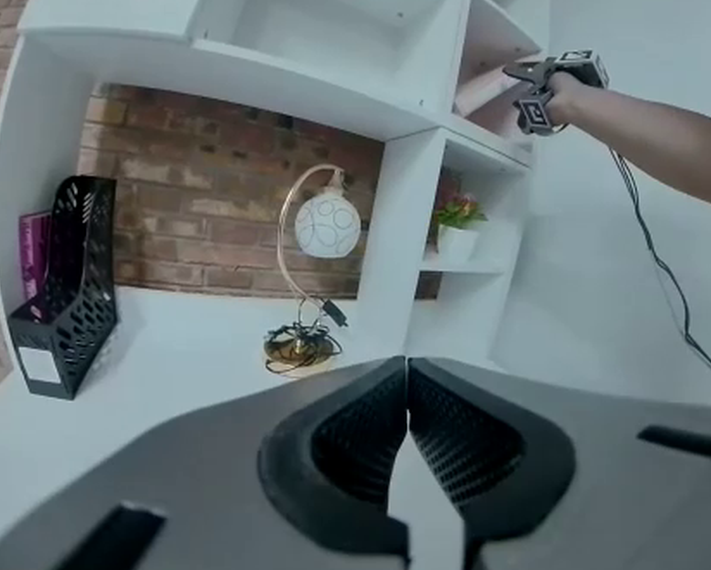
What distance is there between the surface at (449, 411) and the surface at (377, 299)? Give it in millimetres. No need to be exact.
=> 507
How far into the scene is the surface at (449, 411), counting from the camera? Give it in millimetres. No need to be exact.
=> 77
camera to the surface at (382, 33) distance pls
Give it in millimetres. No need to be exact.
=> 460
